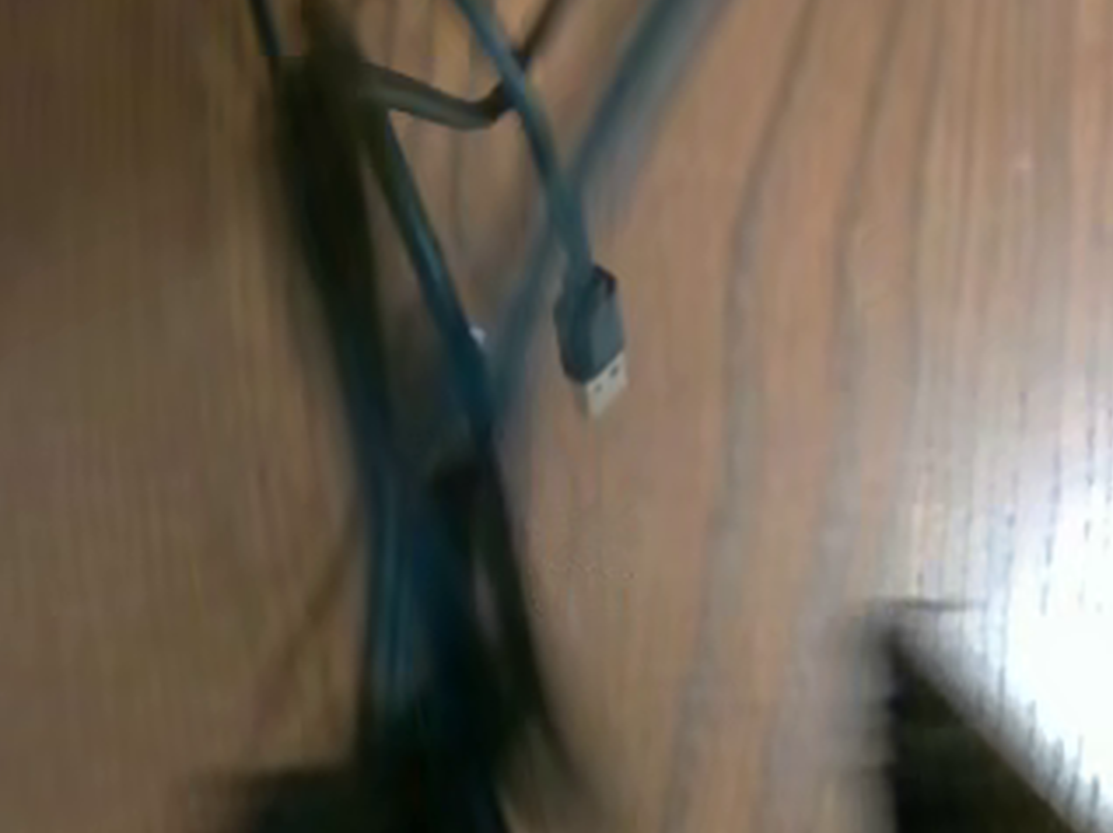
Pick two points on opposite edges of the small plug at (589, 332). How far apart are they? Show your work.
Actual size ≈ 3.5 cm
Edge pixels: (581, 276), (602, 411)
Size in pixels = sqrt((602 - 581)^2 + (411 - 276)^2) = 137 px
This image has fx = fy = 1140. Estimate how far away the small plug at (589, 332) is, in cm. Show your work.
Distance from the camera = focal length * actual size / size in pixels = 1140 * 3.5 / 137 = 29.1 cm
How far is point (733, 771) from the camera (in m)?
0.295
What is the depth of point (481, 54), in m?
0.284
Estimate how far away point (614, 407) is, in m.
0.289
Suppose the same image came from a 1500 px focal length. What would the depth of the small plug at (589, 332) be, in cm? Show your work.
Distance from the camera = focal length * actual size / size in pixels = 1500 * 3.5 / 137 = 38.3 cm
